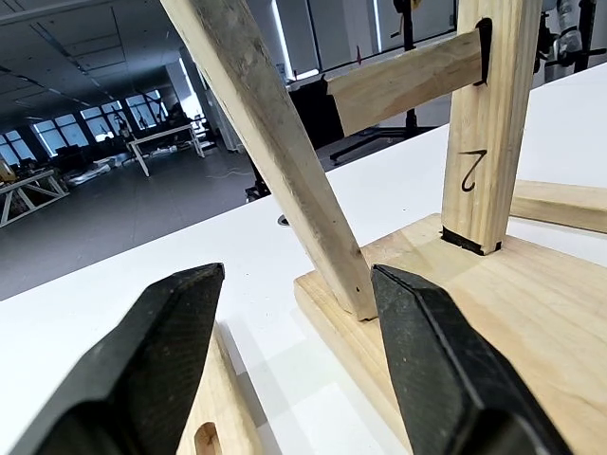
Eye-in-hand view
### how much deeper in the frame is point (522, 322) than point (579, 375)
2.6 cm

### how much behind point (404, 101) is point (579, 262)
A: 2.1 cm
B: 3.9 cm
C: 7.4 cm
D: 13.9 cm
A

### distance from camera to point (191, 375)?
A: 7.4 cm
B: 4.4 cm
A

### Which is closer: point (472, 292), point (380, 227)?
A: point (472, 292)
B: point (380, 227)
A

